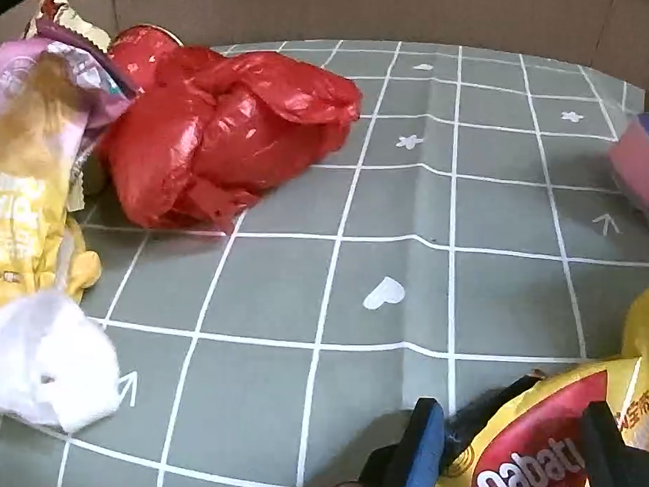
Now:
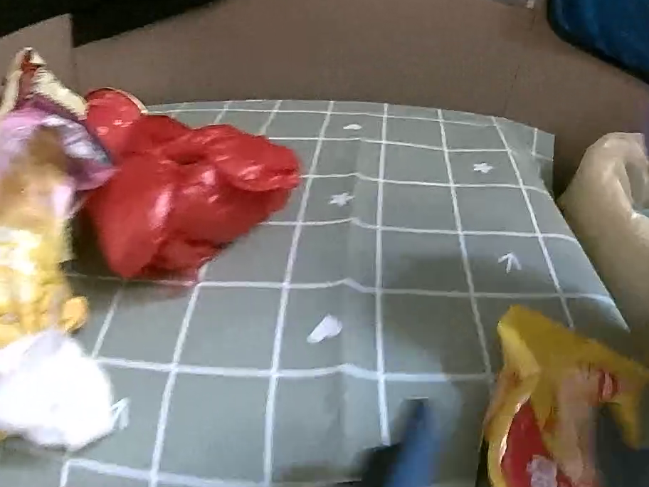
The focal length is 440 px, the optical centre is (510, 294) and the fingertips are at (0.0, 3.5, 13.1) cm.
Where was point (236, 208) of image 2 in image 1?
[281, 146]
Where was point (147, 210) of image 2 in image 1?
[169, 146]
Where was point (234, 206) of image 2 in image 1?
[278, 143]
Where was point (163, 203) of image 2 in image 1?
[189, 138]
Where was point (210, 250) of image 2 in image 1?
[249, 196]
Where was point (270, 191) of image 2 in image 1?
[322, 125]
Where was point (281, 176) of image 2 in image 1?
[336, 107]
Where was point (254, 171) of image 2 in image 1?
[302, 101]
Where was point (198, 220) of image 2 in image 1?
[233, 158]
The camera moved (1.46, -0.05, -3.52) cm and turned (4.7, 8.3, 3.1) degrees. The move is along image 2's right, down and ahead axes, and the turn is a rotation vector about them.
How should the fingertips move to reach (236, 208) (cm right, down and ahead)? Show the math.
Match in image 1: (281, 146)
Lens distortion: too large to triangulate
Depth ~ 16.9 cm
Right of the camera ~ -12.5 cm
Down from the camera ~ -3.9 cm
Offset = (right, down, depth) - fingertips = (-12.5, -3.9, 16.9) - (0.0, 3.5, 13.1) = (-12.5, -7.4, 3.8) cm
Would closing now pinch that exact spot? no
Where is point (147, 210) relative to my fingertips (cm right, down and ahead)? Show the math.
Match in image 1: (169, 146)
Lens distortion: too large to triangulate
Depth ~ 13.0 cm
Right of the camera ~ -14.7 cm
Down from the camera ~ -3.4 cm
Offset = (right, down, depth) - fingertips = (-14.7, -3.4, 13.0) - (0.0, 3.5, 13.1) = (-14.7, -6.9, -0.1) cm
Would closing now pinch that exact spot? no
